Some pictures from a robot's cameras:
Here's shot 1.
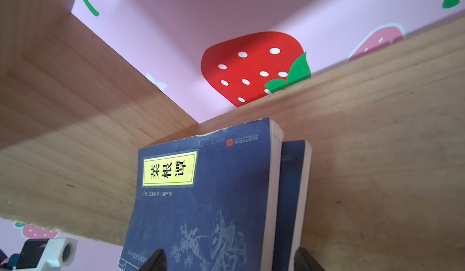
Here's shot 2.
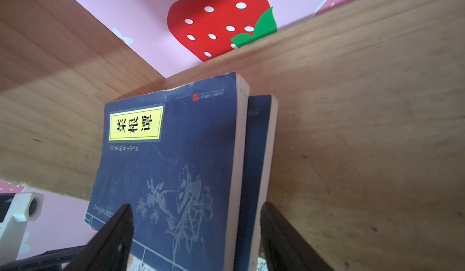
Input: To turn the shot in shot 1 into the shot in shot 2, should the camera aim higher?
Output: No
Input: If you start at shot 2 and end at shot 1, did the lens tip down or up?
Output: Up
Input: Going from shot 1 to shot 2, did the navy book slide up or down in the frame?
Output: Up
